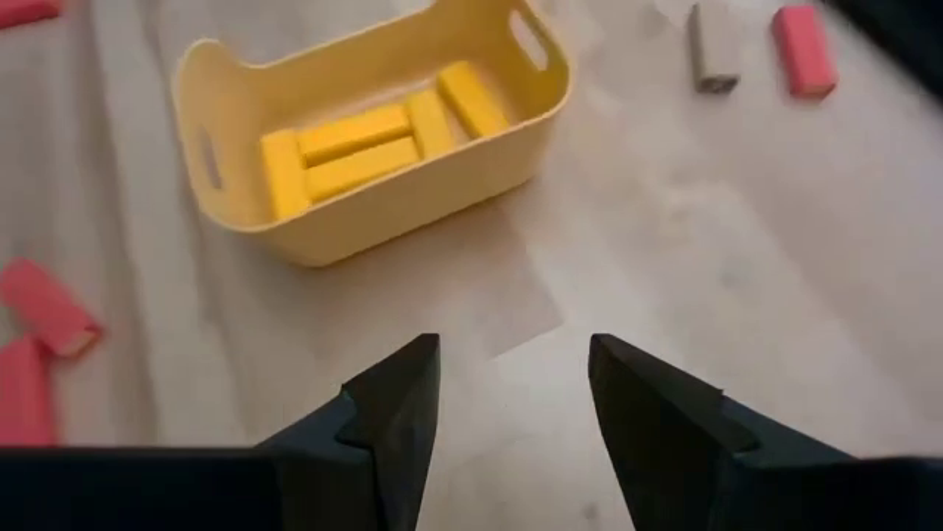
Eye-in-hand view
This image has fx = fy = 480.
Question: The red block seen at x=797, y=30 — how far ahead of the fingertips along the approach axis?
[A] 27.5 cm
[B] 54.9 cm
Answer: A

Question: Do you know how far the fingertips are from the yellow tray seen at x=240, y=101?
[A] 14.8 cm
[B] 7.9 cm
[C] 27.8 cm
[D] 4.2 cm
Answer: C

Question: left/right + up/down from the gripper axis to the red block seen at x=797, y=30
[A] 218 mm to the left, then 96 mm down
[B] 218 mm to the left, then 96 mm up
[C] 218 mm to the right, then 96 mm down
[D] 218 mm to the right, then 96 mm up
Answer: D

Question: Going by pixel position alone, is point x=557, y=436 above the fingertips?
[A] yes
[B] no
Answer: B

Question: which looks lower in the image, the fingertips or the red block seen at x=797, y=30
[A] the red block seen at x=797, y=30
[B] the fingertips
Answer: B

